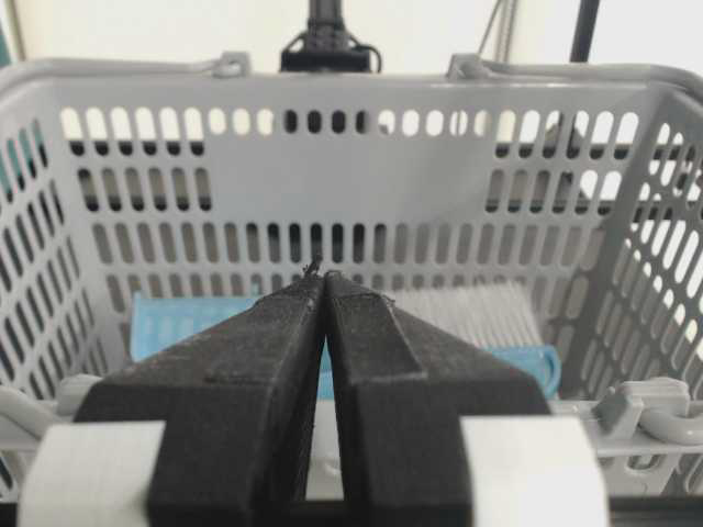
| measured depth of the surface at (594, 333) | 52 cm |
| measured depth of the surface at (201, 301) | 49 cm |
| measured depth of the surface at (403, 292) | 51 cm |
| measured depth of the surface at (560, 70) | 45 cm |
